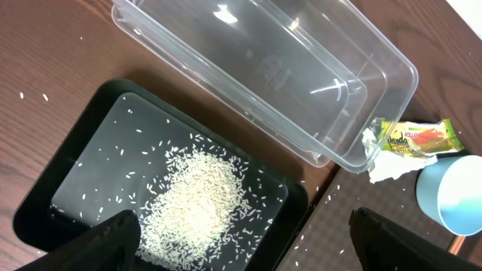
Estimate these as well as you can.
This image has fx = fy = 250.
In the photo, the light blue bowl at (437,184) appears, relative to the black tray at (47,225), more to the right.
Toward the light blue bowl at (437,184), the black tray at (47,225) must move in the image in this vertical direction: up.
